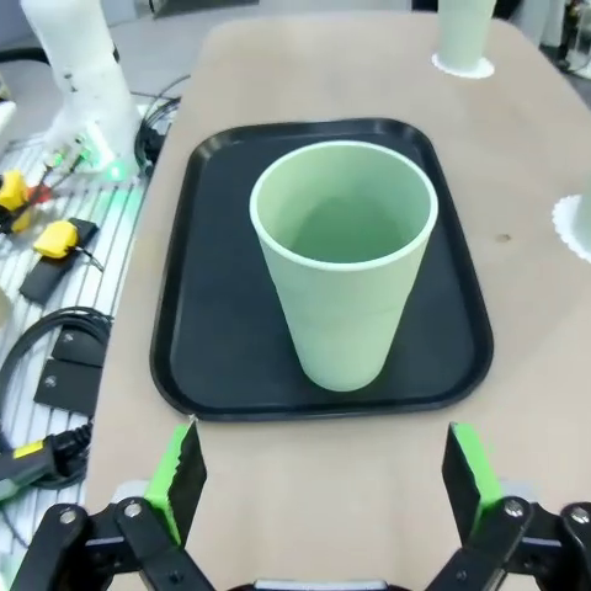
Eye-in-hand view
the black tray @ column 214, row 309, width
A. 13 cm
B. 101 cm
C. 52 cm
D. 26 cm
D. 26 cm
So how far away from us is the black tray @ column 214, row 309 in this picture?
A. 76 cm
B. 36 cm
B. 36 cm
